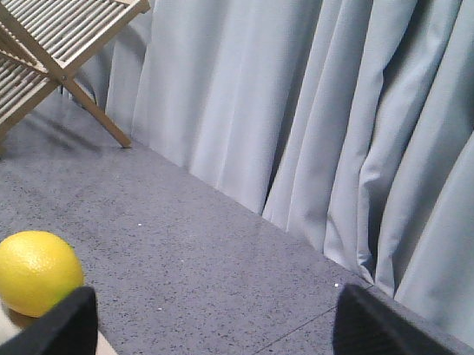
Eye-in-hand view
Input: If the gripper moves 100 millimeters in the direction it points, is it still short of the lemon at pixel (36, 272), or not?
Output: yes
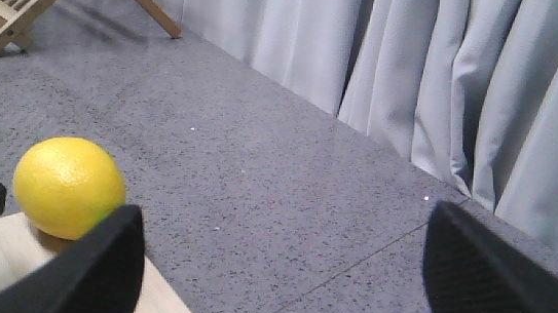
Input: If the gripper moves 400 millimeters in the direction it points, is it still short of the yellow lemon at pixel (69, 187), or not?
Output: no
